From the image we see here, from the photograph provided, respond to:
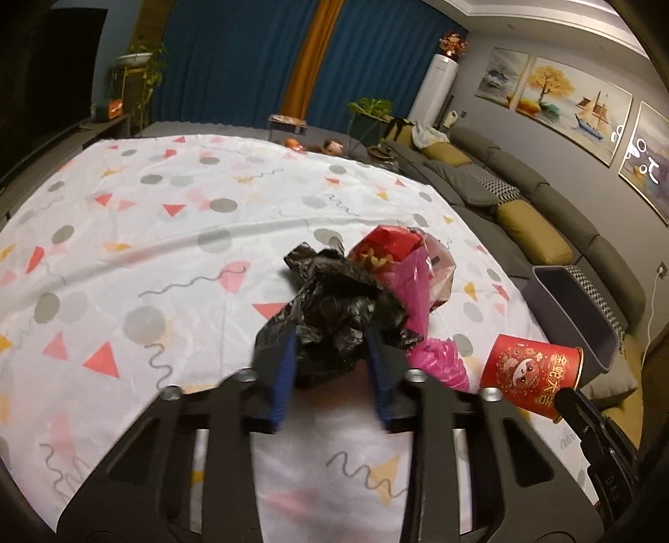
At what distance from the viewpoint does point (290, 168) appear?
1.247 ft

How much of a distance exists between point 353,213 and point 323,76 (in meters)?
2.954

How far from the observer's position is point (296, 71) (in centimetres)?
224.7

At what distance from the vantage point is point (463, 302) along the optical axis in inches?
10.40

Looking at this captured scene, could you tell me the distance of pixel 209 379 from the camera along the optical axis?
0.129 meters

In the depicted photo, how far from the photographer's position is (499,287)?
323 millimetres

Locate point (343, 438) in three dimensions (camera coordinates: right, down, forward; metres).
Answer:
(0.007, 0.103, 0.127)

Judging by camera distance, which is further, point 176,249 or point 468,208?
point 468,208

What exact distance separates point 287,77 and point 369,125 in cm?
199.5

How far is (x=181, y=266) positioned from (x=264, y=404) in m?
0.158

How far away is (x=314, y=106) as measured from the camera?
2.612 m

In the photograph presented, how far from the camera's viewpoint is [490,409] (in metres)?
0.055

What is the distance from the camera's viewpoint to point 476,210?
1559mm

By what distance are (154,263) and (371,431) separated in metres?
0.204

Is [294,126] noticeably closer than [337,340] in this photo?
No

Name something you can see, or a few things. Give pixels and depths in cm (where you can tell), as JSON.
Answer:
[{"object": "crumpled black bag", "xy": [334, 301], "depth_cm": 11.5}, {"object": "counter", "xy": [167, 233], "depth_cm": 20.0}, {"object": "red bag", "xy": [397, 255]}]

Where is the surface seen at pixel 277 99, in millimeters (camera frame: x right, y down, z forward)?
(-619, -1934, 2447)
